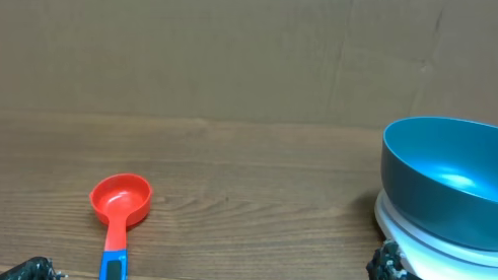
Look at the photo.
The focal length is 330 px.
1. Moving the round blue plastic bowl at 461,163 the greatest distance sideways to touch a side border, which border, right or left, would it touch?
left
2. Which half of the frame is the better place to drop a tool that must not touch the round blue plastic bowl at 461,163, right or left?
left
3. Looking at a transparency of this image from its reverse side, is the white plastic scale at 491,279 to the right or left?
left
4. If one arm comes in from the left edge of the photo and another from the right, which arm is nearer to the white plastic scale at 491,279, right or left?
right
